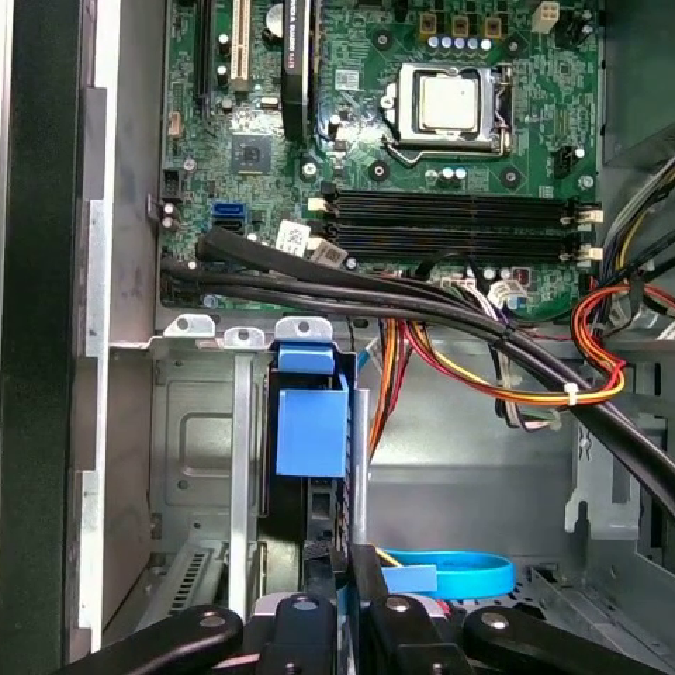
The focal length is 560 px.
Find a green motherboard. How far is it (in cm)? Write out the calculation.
Pixel: (228, 148)
Endpoints: (165, 130), (598, 130)
Apparent size = 598 - 165 = 433 px
Physical size ~ 24.6 cm
Distance from the camera = focal length * physical size / apparent size = 560 * 24.6 / 433 = 31.8 cm
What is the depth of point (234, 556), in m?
0.17
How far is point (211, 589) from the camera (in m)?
0.26
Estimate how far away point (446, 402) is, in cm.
32.8
